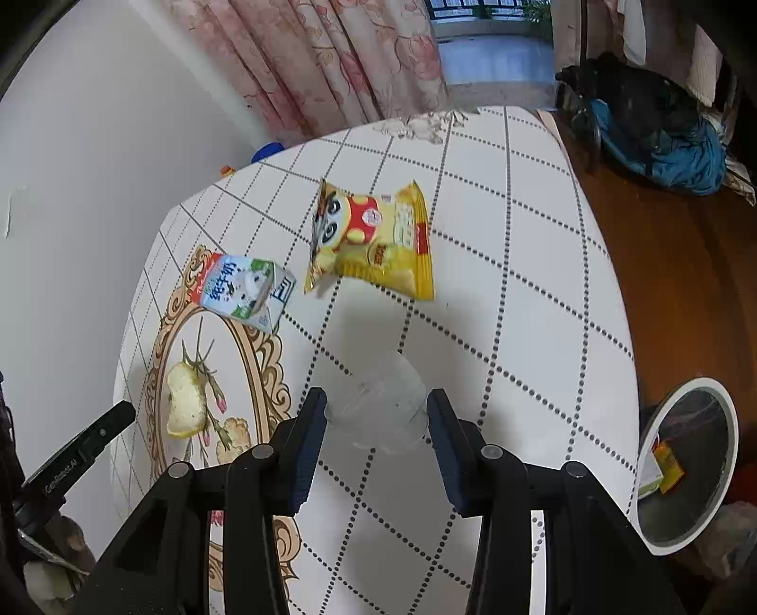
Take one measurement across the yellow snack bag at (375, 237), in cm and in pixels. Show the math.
Physical size ≈ 7.4 cm
Opposite edges: (313, 232), (429, 242)
Size in the image = sqrt((429 - 313)^2 + (242 - 232)^2) = 116 px
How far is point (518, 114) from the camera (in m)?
0.22
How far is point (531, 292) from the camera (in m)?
0.16
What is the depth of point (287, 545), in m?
0.15
